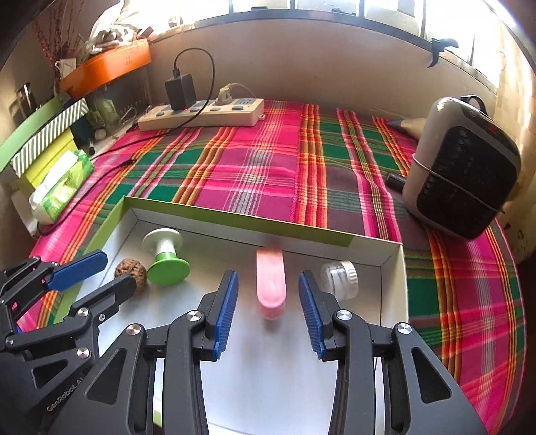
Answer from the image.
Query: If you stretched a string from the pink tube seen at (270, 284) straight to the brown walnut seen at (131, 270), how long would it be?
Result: ~10.5cm
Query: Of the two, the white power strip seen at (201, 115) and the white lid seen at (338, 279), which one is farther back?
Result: The white power strip
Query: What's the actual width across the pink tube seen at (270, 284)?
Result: ~1.8cm
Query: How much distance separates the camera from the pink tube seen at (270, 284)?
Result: ~12.1cm
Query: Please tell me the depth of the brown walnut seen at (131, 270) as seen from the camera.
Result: ~13.0cm
